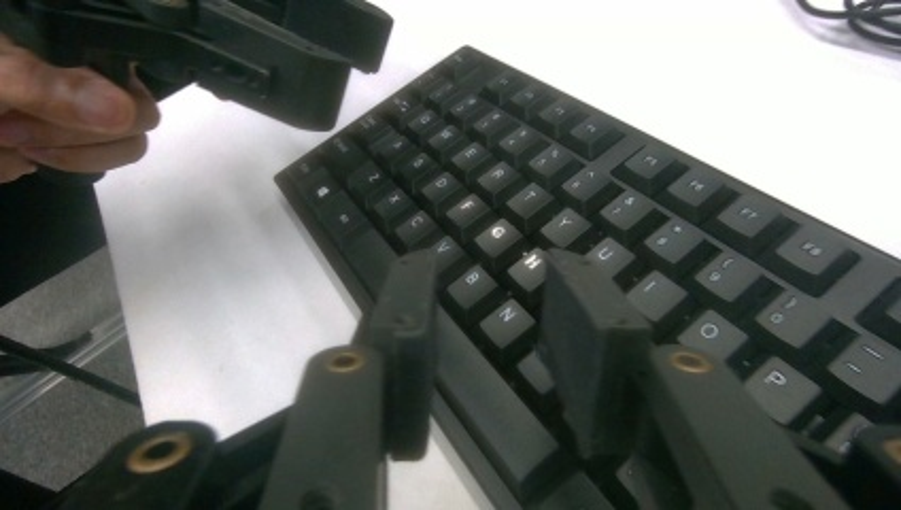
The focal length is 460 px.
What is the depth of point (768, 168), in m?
0.179
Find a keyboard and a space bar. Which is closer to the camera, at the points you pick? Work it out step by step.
Keyboard: at (485, 173), depth ≈ 18.6 cm
Space bar: at (521, 449), depth ≈ 12.3 cm
Compare the depths: 12.3 < 18.6
Answer: space bar
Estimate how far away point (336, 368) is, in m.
0.067
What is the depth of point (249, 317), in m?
0.203
